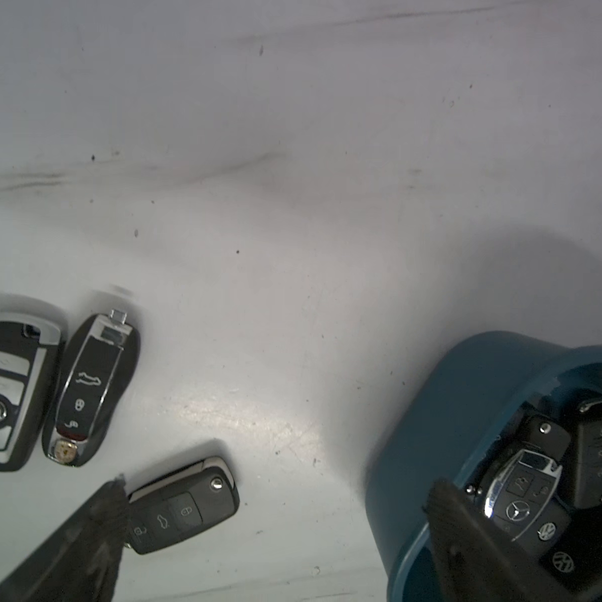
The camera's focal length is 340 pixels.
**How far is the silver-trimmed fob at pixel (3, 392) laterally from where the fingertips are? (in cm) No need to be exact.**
Left: 12 cm

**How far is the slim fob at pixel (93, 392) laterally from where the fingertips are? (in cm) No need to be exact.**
Left: 8 cm

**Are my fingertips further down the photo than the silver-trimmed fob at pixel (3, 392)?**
Yes

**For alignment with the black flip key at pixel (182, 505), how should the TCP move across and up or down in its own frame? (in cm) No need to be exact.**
Left: 4 cm and down: 9 cm

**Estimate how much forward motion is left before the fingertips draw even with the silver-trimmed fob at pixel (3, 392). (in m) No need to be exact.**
0.06 m

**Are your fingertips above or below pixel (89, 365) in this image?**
Below

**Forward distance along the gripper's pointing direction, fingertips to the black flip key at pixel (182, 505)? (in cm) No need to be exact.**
5 cm

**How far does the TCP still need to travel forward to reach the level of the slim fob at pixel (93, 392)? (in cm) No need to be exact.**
6 cm

